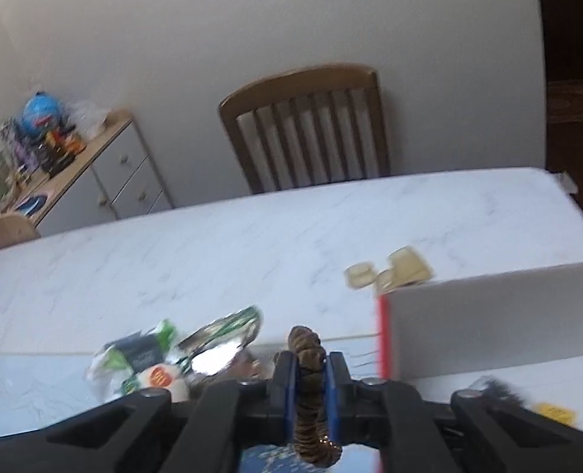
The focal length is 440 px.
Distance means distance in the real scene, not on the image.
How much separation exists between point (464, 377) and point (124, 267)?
51.1 cm

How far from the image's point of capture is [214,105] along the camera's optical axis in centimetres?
129.1

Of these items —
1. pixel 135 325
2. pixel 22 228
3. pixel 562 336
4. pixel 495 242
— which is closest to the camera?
pixel 562 336

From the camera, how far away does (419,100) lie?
1.213 metres

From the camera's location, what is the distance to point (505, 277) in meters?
0.283

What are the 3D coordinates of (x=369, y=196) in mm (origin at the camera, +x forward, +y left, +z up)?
(609, -108, 56)

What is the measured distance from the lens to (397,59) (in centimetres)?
114.8

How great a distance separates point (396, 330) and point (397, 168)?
1.103 metres

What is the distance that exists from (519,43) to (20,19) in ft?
5.100

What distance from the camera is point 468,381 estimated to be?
1.106ft

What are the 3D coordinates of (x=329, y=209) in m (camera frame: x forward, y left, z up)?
(0.610, -0.053, 0.037)

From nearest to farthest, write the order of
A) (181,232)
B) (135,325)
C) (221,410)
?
(221,410)
(135,325)
(181,232)

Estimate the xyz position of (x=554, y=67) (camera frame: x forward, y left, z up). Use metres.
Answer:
(2.397, -1.733, 1.161)

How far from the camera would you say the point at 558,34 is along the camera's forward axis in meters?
2.265

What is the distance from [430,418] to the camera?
0.250ft

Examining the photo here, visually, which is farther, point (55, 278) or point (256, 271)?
point (55, 278)

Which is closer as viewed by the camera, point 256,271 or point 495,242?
point 495,242

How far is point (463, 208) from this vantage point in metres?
0.529

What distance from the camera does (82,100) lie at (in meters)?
1.294

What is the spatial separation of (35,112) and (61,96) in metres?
0.130

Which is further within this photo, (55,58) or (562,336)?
(55,58)

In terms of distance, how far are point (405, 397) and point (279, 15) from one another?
1208 millimetres

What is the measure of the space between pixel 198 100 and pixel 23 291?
2.660ft
